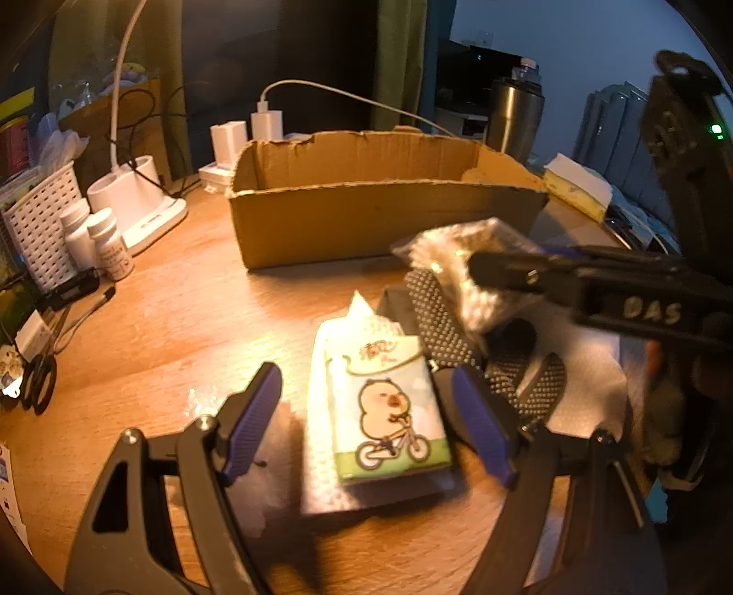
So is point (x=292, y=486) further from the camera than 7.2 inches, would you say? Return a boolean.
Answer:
False
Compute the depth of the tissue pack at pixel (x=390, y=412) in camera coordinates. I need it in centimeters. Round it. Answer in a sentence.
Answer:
The tissue pack at pixel (x=390, y=412) has a depth from the camera of 10 centimeters.
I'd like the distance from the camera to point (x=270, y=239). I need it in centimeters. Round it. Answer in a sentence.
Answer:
Along the camera's viewing axis, point (x=270, y=239) is 18 centimeters out.
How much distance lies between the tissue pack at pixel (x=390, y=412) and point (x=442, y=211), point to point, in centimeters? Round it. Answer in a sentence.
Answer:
The estimated distance from point (x=442, y=211) to the tissue pack at pixel (x=390, y=412) is 15 centimeters.
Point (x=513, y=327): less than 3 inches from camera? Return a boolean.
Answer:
False
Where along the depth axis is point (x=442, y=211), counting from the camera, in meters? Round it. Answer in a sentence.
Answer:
From the lens, point (x=442, y=211) is about 0.19 meters away.
